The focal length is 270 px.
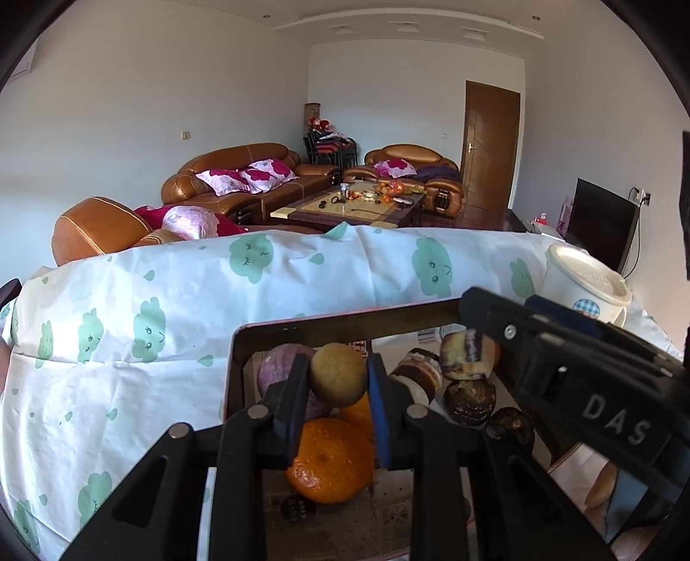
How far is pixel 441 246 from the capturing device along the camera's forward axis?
256 millimetres

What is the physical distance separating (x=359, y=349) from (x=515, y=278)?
0.201 meters

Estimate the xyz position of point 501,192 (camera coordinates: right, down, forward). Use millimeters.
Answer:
(2619, -1649, 3397)

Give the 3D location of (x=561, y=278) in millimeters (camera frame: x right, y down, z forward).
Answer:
(180, -14, 155)

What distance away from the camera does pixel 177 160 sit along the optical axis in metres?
2.031

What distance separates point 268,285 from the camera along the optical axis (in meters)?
0.226

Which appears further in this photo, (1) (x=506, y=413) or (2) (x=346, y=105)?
(2) (x=346, y=105)

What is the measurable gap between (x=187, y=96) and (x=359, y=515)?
314.5 centimetres

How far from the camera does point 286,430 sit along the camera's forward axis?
0.068m

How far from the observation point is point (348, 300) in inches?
9.18

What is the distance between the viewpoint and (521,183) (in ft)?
9.919

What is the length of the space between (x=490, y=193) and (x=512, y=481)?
4.518 metres

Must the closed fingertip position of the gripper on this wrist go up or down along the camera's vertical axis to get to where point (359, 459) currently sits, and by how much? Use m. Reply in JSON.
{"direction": "down", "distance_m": 0.043}

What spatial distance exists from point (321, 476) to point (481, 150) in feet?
14.614

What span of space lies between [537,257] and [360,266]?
0.814 feet

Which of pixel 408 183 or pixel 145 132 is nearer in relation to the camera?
pixel 145 132

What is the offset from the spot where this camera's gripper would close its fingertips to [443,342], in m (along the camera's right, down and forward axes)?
(0.070, -0.004, 0.031)

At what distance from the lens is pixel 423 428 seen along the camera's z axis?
66 mm

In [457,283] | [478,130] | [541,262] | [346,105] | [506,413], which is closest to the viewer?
[506,413]

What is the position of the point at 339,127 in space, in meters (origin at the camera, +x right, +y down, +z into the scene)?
(0.027, -2.770, 3.717)

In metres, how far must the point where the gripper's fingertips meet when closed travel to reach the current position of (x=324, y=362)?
0.025

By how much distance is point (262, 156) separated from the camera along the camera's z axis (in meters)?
2.777

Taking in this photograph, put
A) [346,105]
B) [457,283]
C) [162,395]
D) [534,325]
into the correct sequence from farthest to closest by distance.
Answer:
[346,105]
[457,283]
[162,395]
[534,325]

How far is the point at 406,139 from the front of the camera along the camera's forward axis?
11.471 feet

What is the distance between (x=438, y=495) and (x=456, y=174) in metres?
3.730

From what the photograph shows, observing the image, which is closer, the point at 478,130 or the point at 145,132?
the point at 145,132

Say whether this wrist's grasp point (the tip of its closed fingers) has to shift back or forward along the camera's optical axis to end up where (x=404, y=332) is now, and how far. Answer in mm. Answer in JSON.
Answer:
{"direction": "forward", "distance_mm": 81}
